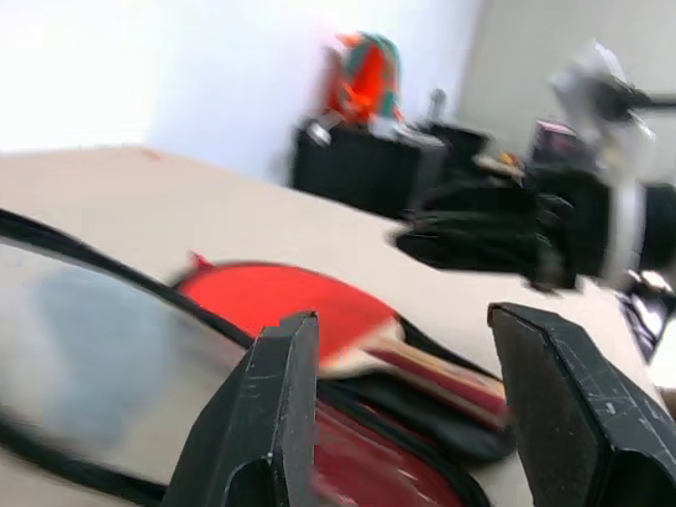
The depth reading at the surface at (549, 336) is 3 in.
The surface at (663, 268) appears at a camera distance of 9 in.
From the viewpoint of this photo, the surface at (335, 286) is 16 in away.
